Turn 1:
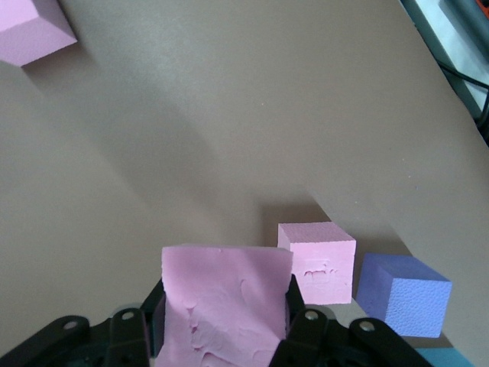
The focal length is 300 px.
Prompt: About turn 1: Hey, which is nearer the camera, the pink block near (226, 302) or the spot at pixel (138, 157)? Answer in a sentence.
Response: The pink block near (226, 302) is the nearer one.

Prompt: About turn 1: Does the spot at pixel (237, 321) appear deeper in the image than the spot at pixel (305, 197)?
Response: no

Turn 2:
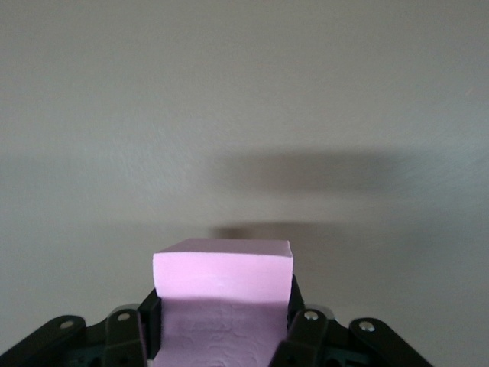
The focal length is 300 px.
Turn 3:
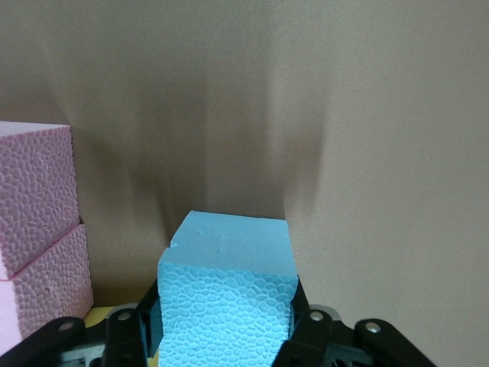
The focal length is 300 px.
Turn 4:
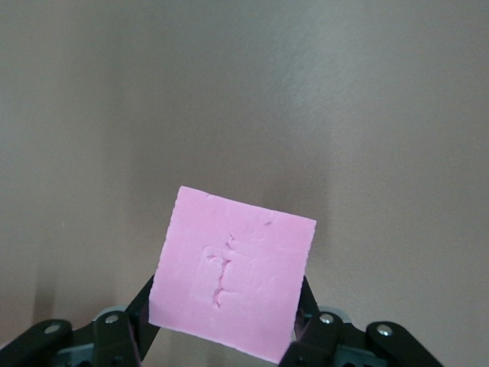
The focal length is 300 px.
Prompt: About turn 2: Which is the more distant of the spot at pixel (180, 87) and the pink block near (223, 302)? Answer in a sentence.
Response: It's the spot at pixel (180, 87).

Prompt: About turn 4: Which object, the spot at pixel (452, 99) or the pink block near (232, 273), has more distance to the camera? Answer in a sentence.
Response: My answer is the spot at pixel (452, 99).

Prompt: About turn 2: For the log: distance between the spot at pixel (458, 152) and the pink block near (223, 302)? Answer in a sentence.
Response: I'd say 0.19 m.

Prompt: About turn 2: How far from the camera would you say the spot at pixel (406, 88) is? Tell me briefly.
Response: Roughly 0.21 m.

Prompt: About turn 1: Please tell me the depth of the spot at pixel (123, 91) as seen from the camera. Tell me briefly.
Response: About 0.29 m from the camera.

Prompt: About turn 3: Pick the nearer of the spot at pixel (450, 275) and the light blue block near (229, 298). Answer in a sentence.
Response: That's the light blue block near (229, 298).

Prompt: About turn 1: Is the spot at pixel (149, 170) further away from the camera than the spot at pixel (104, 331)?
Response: yes

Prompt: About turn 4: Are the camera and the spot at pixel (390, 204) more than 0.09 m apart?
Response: yes

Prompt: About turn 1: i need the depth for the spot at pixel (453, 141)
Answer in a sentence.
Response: The depth is 0.32 m.

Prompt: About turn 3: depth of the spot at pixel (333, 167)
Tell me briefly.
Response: About 0.17 m.

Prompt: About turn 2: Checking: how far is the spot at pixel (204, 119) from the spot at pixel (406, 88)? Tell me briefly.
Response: 0.14 m or so.

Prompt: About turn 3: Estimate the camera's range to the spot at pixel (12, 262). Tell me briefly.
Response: 0.12 m.

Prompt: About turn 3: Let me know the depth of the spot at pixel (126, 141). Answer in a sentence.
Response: I'd say 0.17 m.

